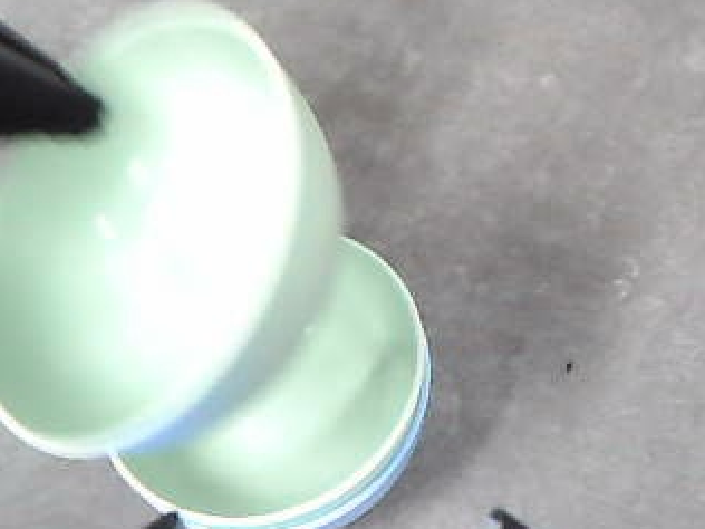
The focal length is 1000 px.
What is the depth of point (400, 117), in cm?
53.3
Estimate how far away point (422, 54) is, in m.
0.551
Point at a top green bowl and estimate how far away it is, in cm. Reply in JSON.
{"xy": [148, 273], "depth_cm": 36.0}
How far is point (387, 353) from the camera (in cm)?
43.2
